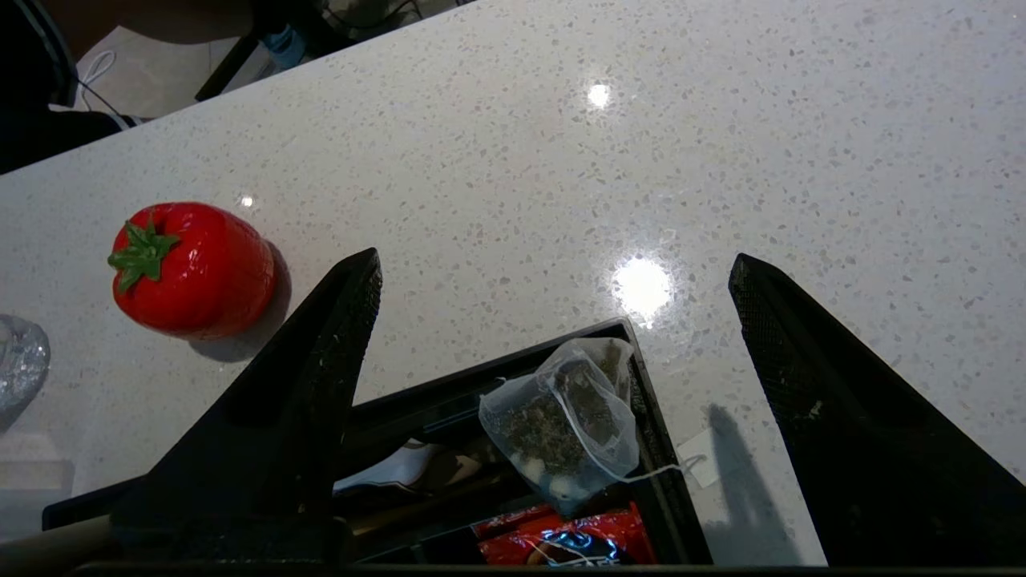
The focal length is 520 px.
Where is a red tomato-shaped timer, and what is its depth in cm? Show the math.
Pixel: (190, 259)
Edge pixels: (171, 334), (213, 207)
Size in the image = sqrt((213 - 171)^2 + (334 - 207)^2) = 134 px
Actual size ≈ 6.9 cm
Depth = focal length * actual size / size in the image = 520 * 6.9 / 134 = 26.8 cm
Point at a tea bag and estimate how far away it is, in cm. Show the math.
Pixel: (557, 417)
Edge pixels: (513, 465), (629, 389)
Size in the image = sqrt((629 - 513)^2 + (465 - 389)^2) = 139 px
Actual size ≈ 4.1 cm
Depth = focal length * actual size / size in the image = 520 * 4.1 / 139 = 15.3 cm
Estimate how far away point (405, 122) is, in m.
0.306
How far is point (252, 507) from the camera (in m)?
0.062
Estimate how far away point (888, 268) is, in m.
0.227
